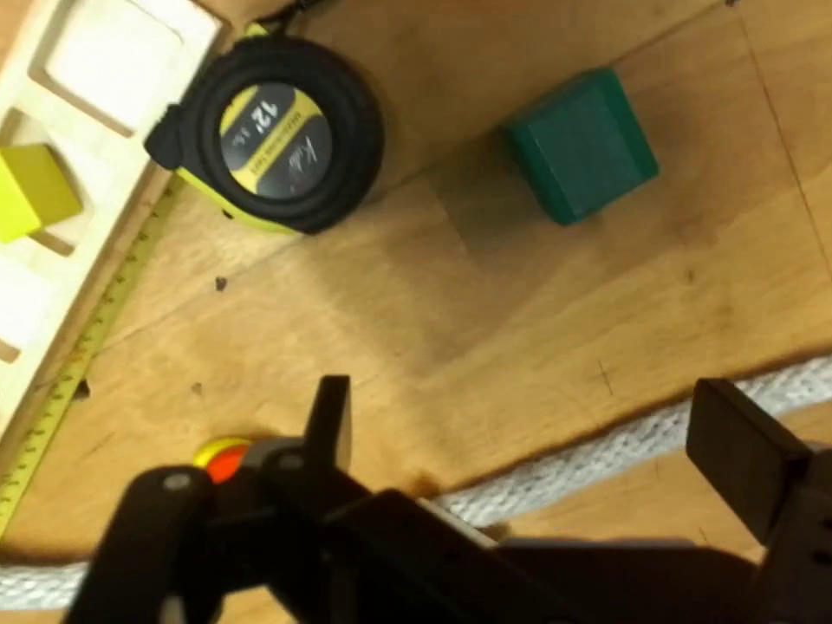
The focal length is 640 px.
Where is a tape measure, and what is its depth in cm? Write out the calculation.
Pixel: (272, 135)
Endpoints: (203, 76), (365, 195)
Size in the image = √((365 − 203)² + (195 − 76)²) = 201 px
True size ≈ 6.5 cm
Depth = focal length × true size / size in the image = 640 × 6.5 / 201 = 20.7 cm
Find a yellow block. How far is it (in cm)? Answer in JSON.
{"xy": [14, 180], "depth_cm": 21.3}
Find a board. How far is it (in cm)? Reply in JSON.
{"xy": [107, 57], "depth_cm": 22.8}
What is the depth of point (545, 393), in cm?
26.7
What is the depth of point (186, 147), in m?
0.214
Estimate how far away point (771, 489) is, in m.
0.126
